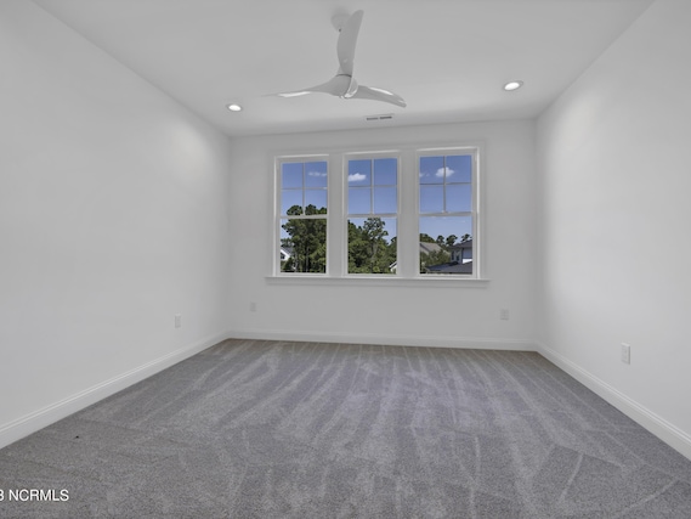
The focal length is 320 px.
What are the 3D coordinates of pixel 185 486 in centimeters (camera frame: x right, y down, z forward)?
(-73, 104, 149)

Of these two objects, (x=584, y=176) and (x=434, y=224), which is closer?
(x=584, y=176)

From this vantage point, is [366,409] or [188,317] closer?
[366,409]

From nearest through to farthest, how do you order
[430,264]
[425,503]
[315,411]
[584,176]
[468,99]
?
1. [425,503]
2. [315,411]
3. [584,176]
4. [468,99]
5. [430,264]

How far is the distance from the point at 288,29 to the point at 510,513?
9.74 feet

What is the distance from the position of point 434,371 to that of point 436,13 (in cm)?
281

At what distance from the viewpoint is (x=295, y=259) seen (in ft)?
14.1

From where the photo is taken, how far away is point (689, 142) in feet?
5.66

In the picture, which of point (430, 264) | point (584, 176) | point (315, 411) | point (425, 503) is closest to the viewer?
point (425, 503)

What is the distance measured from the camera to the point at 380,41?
7.68 ft

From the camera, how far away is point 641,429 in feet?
6.55

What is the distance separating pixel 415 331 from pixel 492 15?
3.04 m

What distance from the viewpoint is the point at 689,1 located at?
171cm

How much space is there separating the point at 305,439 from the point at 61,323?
1.79 m

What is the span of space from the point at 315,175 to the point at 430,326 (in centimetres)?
240

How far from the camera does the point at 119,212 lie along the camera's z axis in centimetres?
262

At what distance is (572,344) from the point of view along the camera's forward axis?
291 centimetres

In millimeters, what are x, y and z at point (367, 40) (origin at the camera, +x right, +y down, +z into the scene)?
(159, -1573, 2331)

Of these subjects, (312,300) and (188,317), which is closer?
(188,317)

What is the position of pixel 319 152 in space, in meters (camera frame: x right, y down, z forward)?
(-0.32, -1.36, 4.14)

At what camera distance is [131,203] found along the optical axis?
273 centimetres

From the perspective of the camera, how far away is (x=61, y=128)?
216 cm

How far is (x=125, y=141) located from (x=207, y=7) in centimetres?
128
